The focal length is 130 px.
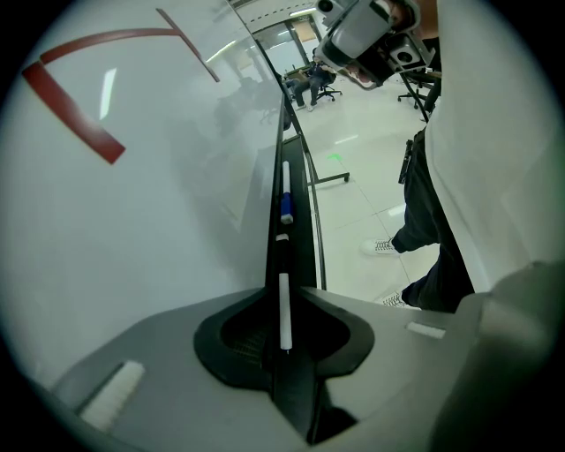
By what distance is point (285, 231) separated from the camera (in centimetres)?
15.2

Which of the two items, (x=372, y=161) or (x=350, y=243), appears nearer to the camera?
(x=350, y=243)

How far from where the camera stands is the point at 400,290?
619mm

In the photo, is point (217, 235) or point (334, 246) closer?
point (217, 235)

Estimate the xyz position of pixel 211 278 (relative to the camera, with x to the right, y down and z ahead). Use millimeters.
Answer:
(-42, 32, 69)

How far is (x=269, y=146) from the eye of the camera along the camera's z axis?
202 mm

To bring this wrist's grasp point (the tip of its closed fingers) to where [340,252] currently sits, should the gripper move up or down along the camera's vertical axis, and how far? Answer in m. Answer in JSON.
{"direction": "down", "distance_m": 0.161}

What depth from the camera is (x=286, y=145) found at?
0.243 meters

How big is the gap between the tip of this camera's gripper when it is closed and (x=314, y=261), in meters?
0.030

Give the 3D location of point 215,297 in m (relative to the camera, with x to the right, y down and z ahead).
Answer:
(-0.044, 0.048, 0.075)

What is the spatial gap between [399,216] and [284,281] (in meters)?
1.152

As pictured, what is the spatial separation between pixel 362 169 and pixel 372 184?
216 mm

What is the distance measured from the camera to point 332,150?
147.1 centimetres

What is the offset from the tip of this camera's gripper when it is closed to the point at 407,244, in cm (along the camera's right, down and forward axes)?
(61.9, 5.8, 41.8)

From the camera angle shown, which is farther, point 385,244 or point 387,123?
point 387,123

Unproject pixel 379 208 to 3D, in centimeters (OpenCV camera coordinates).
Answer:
(76.8, -11.6, 93.6)

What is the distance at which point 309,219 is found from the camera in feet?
0.480

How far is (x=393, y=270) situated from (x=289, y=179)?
0.943 metres

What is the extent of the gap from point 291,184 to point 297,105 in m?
3.193

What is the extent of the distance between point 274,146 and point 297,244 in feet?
0.629

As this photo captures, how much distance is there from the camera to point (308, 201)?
6.19 inches

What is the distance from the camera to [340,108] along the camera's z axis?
2.003 m

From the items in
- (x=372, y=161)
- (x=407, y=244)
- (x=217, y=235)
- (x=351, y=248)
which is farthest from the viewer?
(x=372, y=161)

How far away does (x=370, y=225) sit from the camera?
90.4 centimetres

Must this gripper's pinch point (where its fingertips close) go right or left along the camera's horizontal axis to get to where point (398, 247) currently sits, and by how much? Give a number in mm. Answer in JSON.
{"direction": "right", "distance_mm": 633}

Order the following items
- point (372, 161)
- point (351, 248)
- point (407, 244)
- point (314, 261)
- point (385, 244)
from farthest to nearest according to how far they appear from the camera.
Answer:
point (372, 161), point (351, 248), point (385, 244), point (407, 244), point (314, 261)

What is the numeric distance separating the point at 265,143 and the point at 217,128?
10.6 cm
